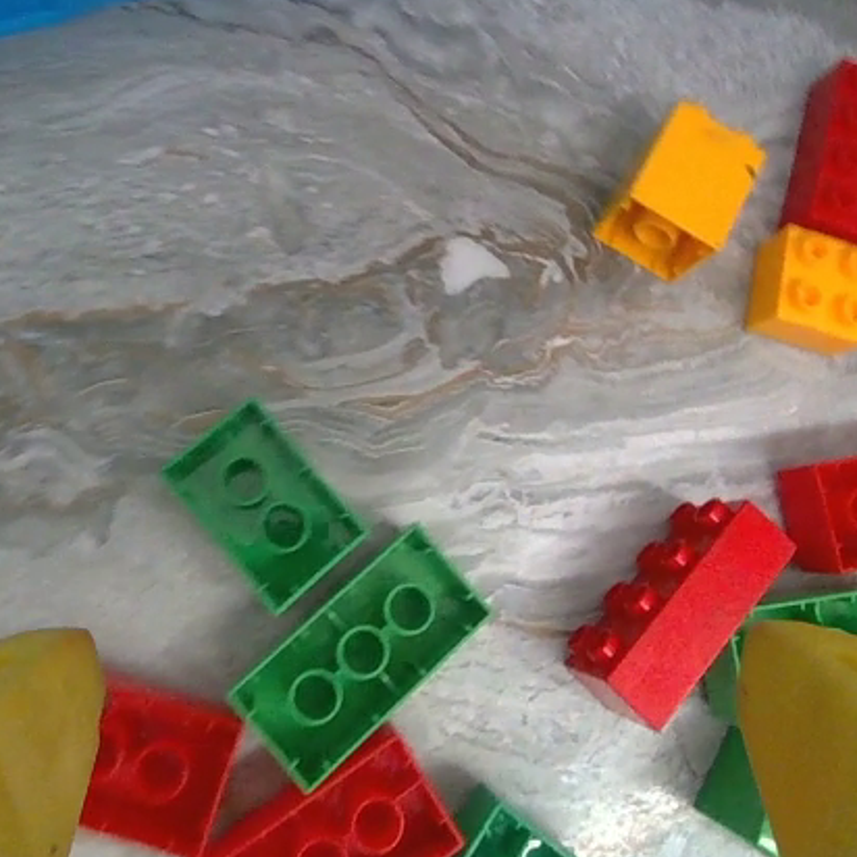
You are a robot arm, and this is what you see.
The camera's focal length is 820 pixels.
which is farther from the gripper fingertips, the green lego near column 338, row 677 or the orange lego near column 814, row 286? The orange lego
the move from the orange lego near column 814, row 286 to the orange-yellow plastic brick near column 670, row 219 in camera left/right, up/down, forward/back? Left 0.049 m; up 0.018 m; back 0.012 m
